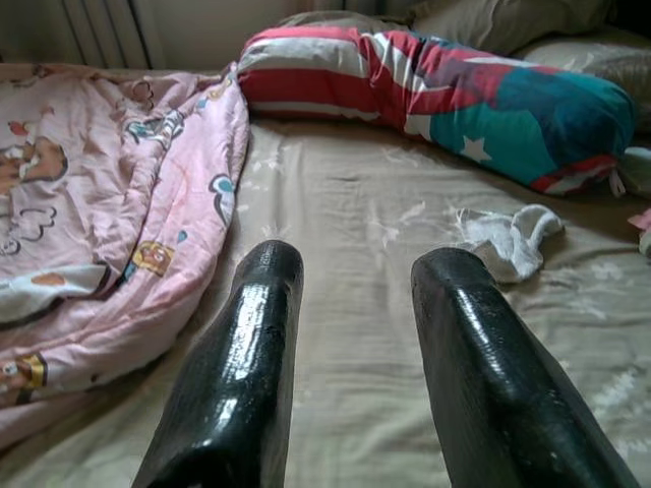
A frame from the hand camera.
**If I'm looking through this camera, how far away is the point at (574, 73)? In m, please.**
0.709 meters, roughly.

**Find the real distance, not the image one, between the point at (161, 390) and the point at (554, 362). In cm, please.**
That's roughly 45.7 centimeters.

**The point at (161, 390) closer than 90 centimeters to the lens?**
yes

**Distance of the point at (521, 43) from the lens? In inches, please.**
The camera is 37.8 inches from the point at (521, 43).

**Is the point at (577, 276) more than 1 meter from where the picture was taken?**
no

